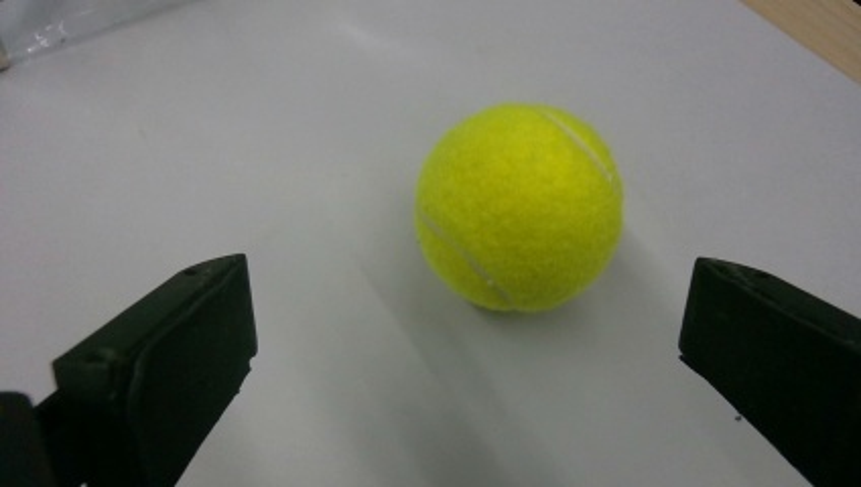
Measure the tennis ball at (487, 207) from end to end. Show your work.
Actual size ≈ 6.0 cm
Edges: (415, 207), (622, 207)
Size in pixels = 622 - 415 = 207 px
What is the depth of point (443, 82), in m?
0.209
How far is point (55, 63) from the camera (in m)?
0.205
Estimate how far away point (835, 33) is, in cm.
26.0
